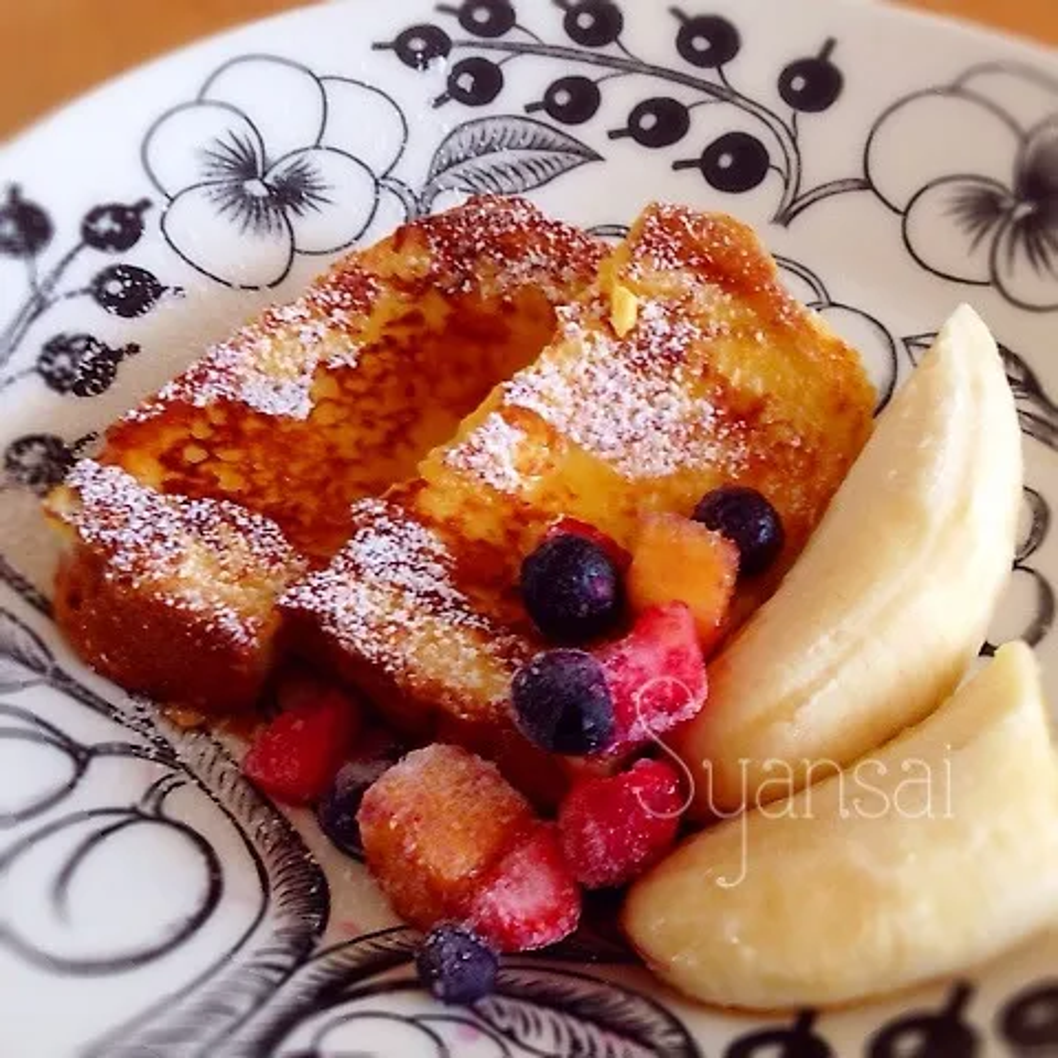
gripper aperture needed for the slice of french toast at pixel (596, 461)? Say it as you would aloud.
Five centimetres
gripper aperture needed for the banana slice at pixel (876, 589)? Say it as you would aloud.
Three centimetres
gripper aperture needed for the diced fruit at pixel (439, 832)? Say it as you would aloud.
Two centimetres
